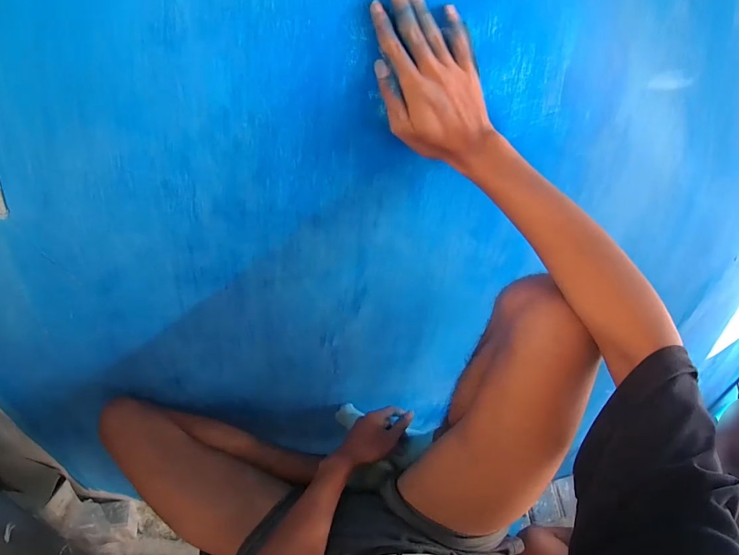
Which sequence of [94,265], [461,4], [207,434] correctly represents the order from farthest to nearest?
[207,434]
[94,265]
[461,4]

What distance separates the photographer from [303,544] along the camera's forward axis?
15.87 inches

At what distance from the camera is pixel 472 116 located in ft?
1.16

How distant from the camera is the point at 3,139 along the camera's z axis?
0.31 meters

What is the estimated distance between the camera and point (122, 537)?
752mm

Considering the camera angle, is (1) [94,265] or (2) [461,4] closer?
(2) [461,4]

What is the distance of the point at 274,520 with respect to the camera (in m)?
0.46

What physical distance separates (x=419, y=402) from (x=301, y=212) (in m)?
0.42

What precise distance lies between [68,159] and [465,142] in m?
0.41

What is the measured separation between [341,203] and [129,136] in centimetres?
23.6

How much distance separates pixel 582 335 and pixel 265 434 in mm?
541

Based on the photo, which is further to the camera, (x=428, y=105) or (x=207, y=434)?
(x=207, y=434)

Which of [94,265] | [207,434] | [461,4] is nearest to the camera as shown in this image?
[461,4]

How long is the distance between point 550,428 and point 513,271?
0.25 m

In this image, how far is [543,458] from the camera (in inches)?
13.44

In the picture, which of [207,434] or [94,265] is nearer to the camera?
[94,265]

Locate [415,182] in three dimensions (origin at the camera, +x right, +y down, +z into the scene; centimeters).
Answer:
(5.1, -10.0, 42.8)

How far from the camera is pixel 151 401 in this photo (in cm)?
60.0

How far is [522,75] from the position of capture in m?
0.37

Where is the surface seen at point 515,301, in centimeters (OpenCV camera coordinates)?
(13.0, 2.2, 34.9)

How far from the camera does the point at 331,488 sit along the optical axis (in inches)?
18.78

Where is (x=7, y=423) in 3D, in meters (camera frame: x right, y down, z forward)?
(-0.848, 0.381, 0.652)

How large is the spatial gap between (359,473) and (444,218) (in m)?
0.39
